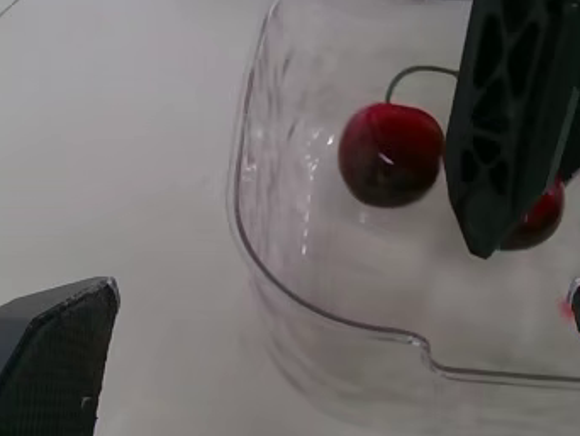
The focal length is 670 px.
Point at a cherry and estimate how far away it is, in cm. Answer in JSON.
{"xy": [390, 143], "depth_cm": 23.7}
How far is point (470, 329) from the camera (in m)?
0.220
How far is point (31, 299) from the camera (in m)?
0.086
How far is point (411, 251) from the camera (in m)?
0.239
